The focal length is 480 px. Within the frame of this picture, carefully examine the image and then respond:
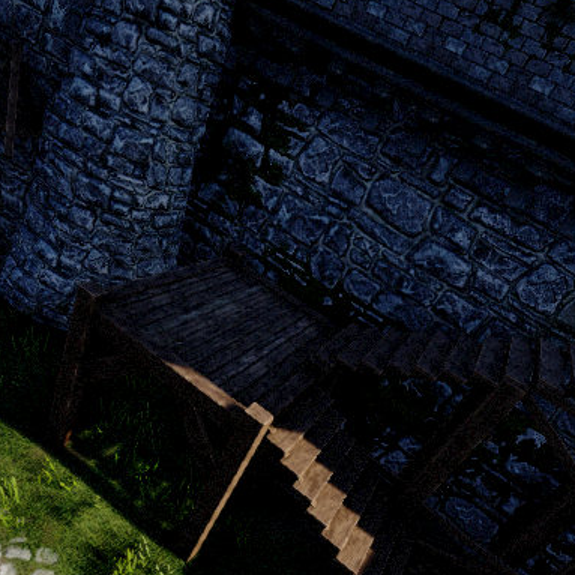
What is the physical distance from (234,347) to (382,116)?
5338 mm

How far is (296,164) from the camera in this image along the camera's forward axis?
1075cm

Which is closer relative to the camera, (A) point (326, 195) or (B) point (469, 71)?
(B) point (469, 71)

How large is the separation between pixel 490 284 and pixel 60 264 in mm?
8716

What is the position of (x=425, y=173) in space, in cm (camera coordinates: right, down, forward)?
(255, -204, 968)

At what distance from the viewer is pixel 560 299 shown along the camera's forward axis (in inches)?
356

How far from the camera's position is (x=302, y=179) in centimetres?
1076

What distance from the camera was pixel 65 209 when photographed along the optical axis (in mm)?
9892

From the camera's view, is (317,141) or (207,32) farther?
(317,141)

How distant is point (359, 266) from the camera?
10.5 metres

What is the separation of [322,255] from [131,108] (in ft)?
15.5

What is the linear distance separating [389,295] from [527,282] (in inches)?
100

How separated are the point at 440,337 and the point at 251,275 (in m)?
3.83

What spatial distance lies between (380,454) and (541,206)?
6153 millimetres

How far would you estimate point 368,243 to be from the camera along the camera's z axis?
10.4m

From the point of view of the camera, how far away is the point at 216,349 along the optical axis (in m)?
7.11

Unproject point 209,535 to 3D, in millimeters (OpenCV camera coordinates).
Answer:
(-1325, 4191, 7481)

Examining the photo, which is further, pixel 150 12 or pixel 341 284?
pixel 341 284

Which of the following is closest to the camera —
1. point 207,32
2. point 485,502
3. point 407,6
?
point 407,6

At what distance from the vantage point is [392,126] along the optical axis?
979cm

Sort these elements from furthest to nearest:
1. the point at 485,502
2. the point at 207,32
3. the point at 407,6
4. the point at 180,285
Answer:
the point at 485,502 > the point at 207,32 > the point at 407,6 > the point at 180,285

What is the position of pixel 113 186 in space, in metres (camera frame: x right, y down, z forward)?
(-3.42, -1.88, 9.57)

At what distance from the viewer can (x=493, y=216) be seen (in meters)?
9.30
